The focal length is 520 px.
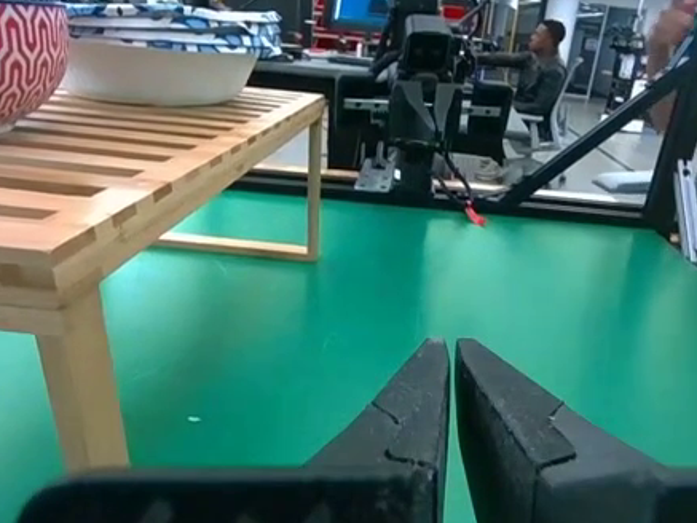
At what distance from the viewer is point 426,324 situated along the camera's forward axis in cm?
44.4

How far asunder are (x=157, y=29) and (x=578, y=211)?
2.006ft

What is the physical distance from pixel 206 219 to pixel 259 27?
0.325m

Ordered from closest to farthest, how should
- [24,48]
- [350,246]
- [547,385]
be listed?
1. [24,48]
2. [547,385]
3. [350,246]

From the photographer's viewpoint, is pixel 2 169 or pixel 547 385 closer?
pixel 2 169

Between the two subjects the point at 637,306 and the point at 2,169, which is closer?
the point at 2,169

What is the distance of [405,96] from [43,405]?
0.396 meters

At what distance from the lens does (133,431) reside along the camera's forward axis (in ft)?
1.058

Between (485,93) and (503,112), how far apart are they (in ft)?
0.101

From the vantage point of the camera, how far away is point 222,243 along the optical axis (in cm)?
56.4

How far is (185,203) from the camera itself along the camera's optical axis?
0.220 meters

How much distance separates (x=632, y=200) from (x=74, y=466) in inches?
32.60

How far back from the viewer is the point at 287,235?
0.612 metres

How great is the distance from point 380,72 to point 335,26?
46.3cm

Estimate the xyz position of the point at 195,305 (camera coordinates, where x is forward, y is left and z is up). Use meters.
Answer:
(0.461, 0.130, -0.038)

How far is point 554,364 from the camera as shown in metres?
0.396

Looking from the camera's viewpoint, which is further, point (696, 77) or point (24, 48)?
point (696, 77)

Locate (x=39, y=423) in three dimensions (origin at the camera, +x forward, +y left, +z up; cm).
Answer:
(32.6, 18.3, -9.7)

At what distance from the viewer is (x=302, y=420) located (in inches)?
13.13

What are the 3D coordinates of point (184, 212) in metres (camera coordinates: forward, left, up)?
(0.219, 0.066, 0.020)

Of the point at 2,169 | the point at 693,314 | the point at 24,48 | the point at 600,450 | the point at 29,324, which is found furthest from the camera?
the point at 693,314

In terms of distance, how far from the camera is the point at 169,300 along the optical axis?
0.465 metres

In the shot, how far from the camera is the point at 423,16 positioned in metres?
0.530
